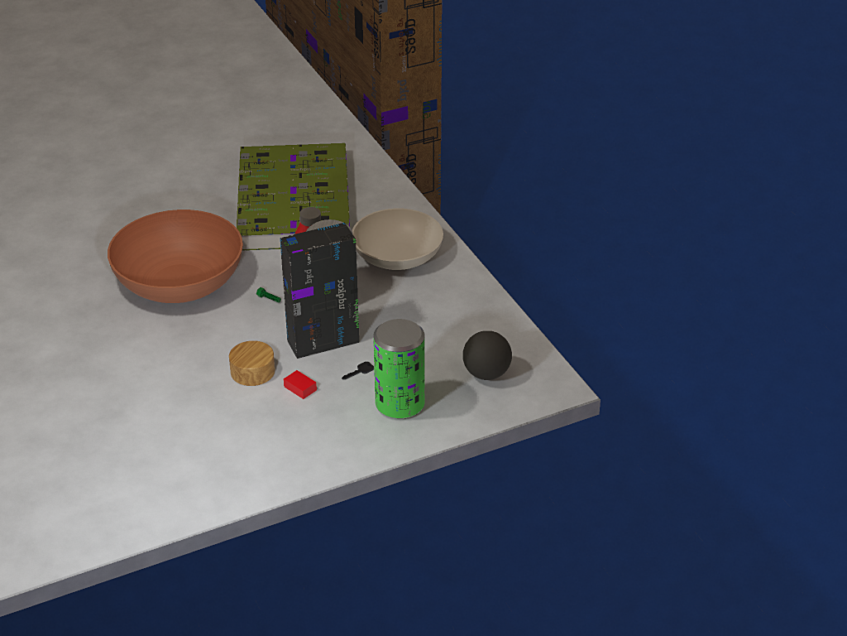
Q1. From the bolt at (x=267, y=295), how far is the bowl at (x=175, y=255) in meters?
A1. approx. 0.17 m

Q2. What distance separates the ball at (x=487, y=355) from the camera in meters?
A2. approx. 2.06 m

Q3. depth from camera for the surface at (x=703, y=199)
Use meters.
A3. approx. 4.14 m

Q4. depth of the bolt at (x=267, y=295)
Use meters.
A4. approx. 2.24 m

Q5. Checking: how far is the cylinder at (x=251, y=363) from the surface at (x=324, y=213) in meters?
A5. approx. 0.37 m

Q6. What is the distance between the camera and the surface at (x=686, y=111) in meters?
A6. approx. 4.50 m

